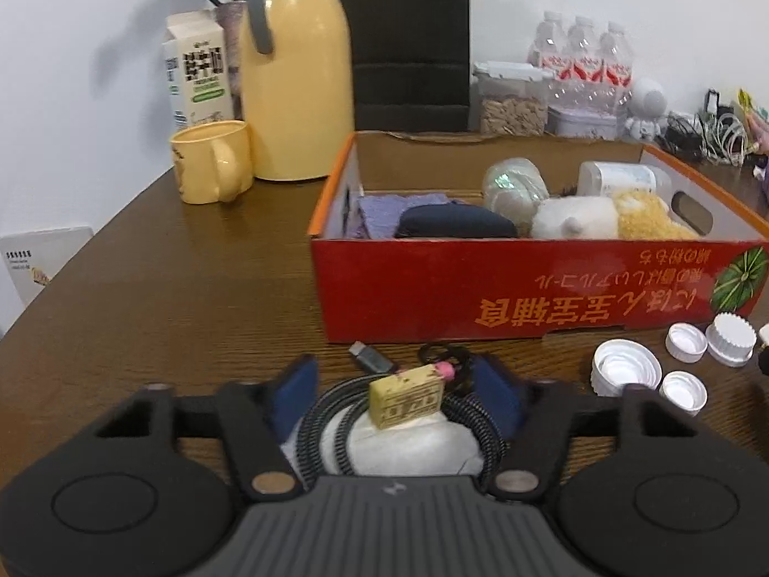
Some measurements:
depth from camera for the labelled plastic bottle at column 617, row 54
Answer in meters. 0.598 m.
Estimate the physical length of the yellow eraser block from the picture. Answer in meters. 0.034 m.
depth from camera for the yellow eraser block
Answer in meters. 0.169 m.
